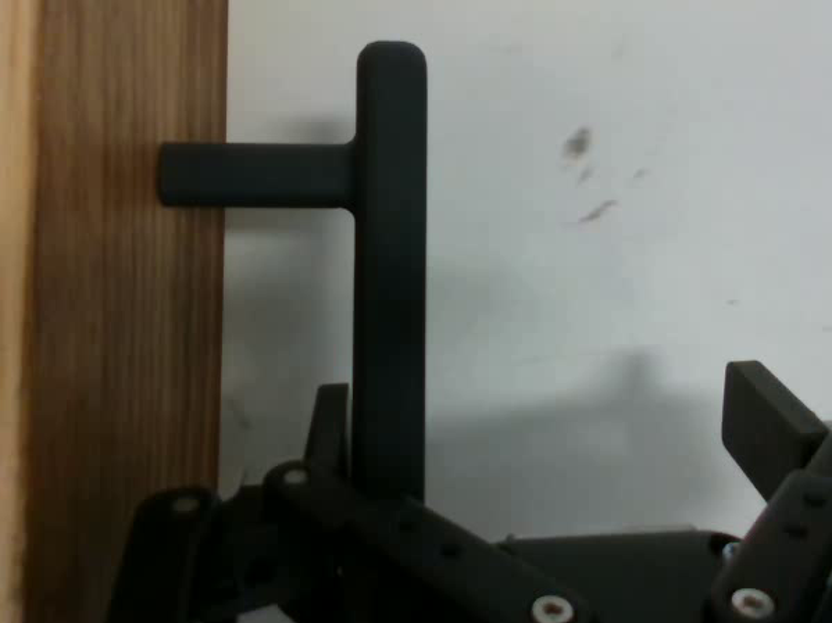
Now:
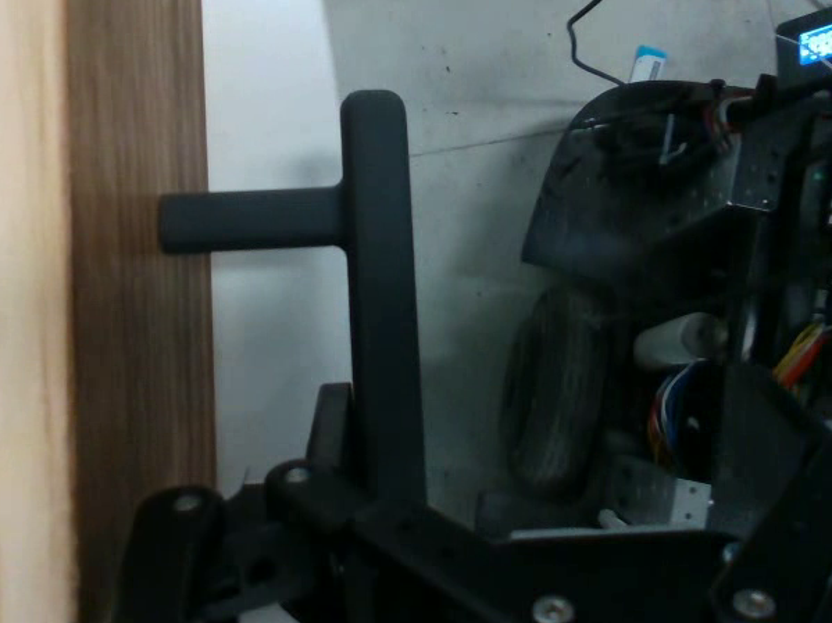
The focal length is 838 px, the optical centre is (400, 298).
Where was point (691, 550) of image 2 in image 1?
on the gripper
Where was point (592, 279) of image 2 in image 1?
out of view
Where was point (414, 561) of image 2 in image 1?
on the gripper
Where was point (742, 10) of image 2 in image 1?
out of view
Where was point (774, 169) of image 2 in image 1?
out of view
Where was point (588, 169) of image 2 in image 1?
out of view
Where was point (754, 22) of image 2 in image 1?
out of view
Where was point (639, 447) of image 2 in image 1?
out of view
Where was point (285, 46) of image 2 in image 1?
out of view
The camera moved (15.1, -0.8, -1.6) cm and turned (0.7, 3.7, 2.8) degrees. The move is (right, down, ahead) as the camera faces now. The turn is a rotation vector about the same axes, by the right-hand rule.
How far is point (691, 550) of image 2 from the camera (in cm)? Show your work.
Same point in image 1: it moves with the camera, so can't triangulate
Estimated depth: about 11.4 cm
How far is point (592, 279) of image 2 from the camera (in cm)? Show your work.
Same point in image 1: out of view, so can't triangulate
Estimated depth: about 66.1 cm
